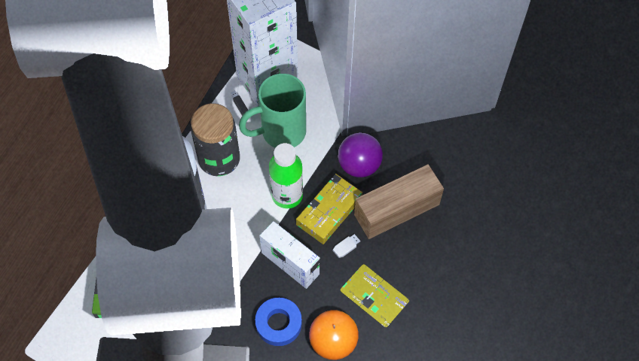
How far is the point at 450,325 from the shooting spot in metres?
1.34

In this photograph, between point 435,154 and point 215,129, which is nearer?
point 215,129

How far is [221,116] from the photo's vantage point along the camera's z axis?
135.5cm

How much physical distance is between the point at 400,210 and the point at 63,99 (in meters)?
1.26

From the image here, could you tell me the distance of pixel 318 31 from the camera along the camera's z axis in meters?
1.52

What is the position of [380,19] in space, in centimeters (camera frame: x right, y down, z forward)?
(7.7, -20.6, 121.4)

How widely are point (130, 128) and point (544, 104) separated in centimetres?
97.0

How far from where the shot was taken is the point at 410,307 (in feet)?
4.45

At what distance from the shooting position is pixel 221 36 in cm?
244.0

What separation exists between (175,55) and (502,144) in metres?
1.17

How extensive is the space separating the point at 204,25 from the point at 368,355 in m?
1.35

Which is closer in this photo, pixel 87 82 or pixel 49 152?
pixel 87 82

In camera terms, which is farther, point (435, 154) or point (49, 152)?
point (49, 152)

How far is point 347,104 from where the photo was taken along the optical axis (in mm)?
1395

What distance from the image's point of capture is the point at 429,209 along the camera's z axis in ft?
4.67

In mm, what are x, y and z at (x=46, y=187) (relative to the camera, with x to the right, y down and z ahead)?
(-643, 17, 2247)

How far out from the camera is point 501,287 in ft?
4.50
